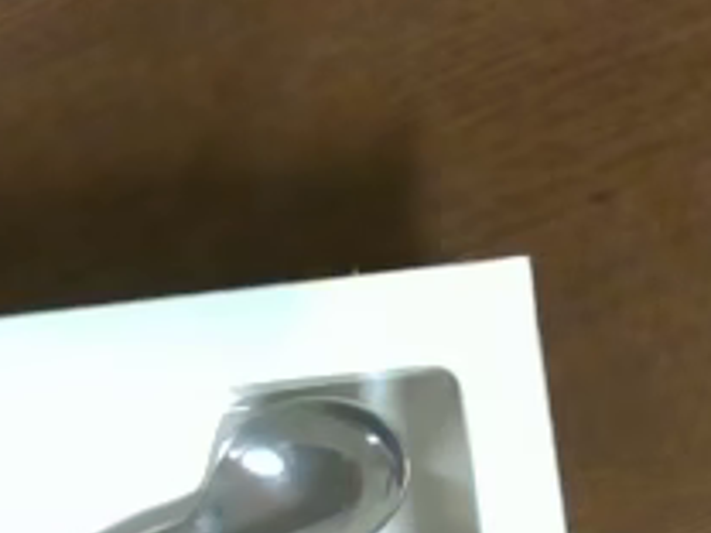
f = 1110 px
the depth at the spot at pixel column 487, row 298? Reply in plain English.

The spot at pixel column 487, row 298 sits about 219 mm away.

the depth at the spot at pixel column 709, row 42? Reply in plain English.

The spot at pixel column 709, row 42 sits about 263 mm away.

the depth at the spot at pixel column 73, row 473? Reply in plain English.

The spot at pixel column 73, row 473 sits about 312 mm away.

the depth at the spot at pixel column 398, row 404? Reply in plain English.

The spot at pixel column 398, row 404 sits about 285 mm away.

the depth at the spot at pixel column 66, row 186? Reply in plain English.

The spot at pixel column 66, row 186 sits about 314 mm away.

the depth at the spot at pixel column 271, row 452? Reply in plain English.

The spot at pixel column 271, row 452 sits about 283 mm away.

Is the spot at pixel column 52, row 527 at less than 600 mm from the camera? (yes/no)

yes

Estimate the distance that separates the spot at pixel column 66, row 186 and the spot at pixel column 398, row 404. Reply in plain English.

I'd say 108 mm.

